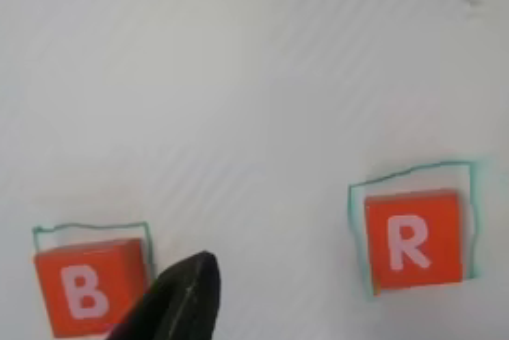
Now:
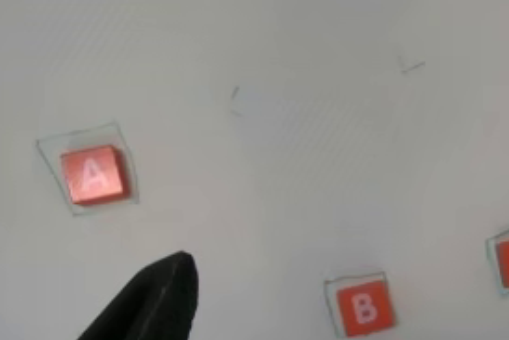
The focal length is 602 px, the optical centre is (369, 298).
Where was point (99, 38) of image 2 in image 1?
out of view
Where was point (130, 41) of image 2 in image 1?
out of view
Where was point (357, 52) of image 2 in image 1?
out of view
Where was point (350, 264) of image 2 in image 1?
[81, 203]
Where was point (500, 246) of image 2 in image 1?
[368, 204]
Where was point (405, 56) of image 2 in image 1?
out of view
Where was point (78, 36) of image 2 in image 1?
out of view
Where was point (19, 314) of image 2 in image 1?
out of view
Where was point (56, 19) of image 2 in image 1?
out of view
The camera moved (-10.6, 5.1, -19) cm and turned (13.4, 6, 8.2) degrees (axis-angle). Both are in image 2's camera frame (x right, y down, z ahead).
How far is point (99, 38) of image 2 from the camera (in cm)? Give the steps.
In image 1: out of view, so can't triangulate
Estimated depth ≈ 35.6 cm
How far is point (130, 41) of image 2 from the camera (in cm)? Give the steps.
In image 1: out of view, so can't triangulate
Estimated depth ≈ 35.9 cm
